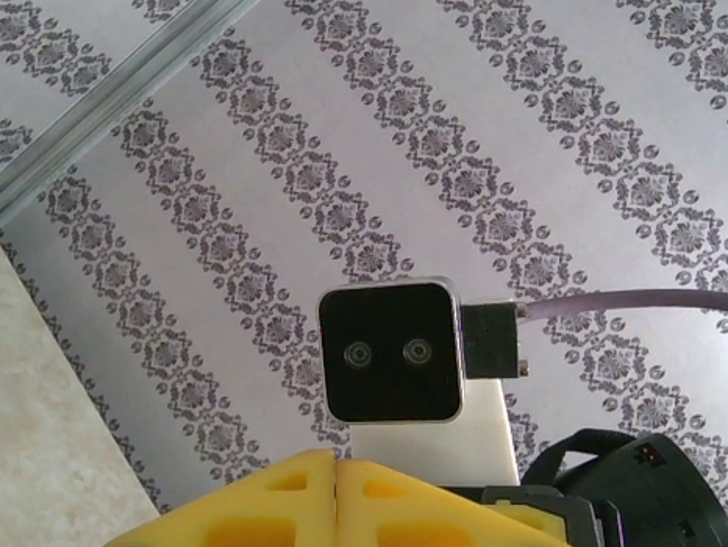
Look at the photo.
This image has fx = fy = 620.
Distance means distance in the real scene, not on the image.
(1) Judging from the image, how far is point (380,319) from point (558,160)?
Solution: 53.6 centimeters
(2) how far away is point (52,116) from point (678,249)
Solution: 72.4 centimeters
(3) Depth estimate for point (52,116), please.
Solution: 72.6 centimeters
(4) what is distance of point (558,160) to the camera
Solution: 65.9 centimeters
